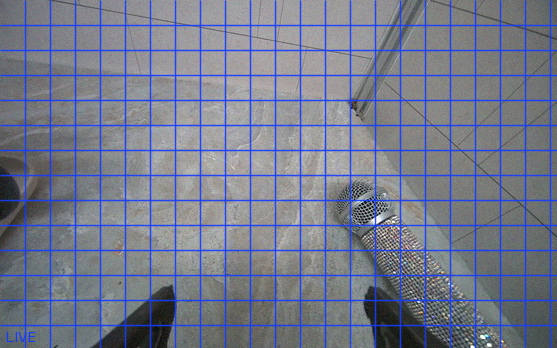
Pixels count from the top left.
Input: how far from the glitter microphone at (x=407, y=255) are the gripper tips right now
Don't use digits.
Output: Thirteen centimetres.
